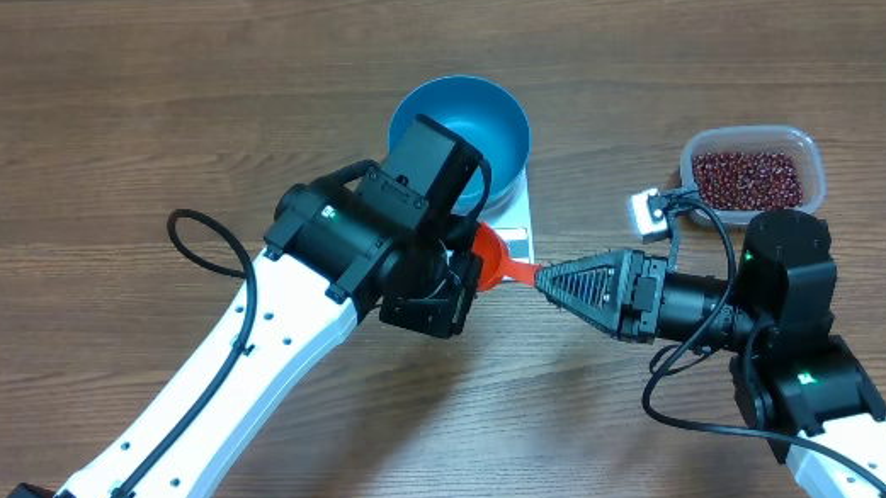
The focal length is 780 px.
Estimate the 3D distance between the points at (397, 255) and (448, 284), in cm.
15.0
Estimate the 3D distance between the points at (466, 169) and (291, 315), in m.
0.174
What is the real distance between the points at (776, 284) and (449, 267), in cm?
23.9
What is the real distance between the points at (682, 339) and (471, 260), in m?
0.183
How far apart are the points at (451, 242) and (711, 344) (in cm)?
22.5
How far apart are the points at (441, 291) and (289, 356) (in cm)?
19.6
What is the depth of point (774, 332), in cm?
56.7
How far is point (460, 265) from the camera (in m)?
0.624
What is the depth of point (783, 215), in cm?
57.4
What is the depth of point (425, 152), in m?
0.516
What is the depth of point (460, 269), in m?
0.623
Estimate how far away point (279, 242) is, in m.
0.457
